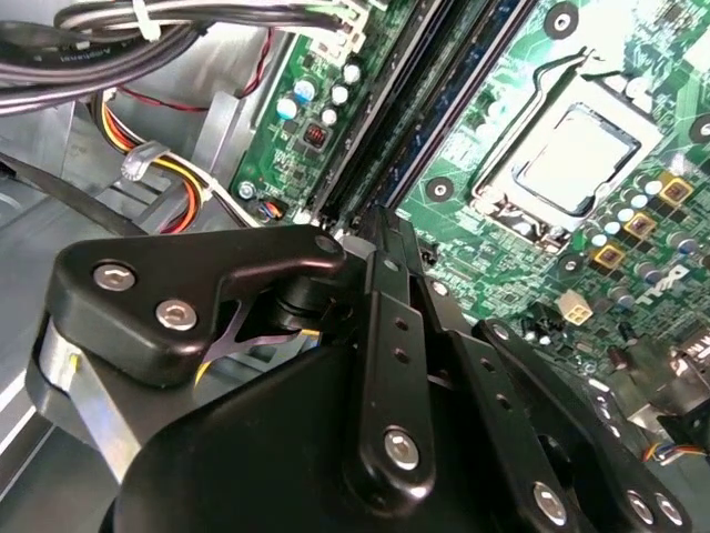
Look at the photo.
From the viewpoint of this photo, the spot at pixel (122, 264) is 3.1 inches away.
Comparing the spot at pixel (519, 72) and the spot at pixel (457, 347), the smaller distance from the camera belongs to the spot at pixel (457, 347).
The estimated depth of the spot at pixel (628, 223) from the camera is 7.4 inches.
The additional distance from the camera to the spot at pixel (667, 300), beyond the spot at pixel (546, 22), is 2.4 inches.
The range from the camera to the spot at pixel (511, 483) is 2.6 inches.
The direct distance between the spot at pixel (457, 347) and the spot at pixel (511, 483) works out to 1.4 inches.
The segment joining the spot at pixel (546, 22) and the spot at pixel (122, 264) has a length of 6.3 inches.
